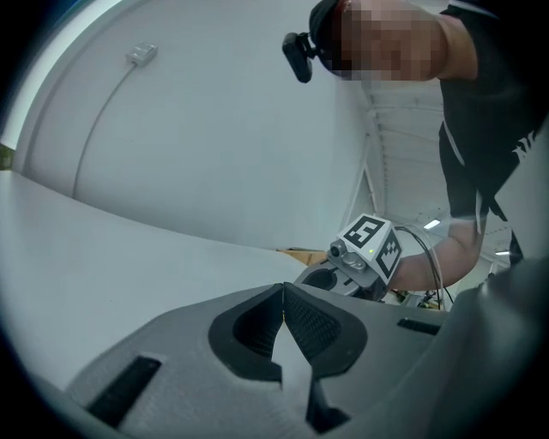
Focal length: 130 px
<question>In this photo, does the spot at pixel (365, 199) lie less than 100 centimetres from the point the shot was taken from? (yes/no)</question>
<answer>No</answer>
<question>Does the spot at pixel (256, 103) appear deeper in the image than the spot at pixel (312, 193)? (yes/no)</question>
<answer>No</answer>
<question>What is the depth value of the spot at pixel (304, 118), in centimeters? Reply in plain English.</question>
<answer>Around 64.7 centimetres.</answer>
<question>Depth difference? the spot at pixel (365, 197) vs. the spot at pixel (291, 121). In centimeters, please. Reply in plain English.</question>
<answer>Approximately 214.4 centimetres.</answer>
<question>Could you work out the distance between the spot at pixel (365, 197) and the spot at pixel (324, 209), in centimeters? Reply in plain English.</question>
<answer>Roughly 243.9 centimetres.</answer>
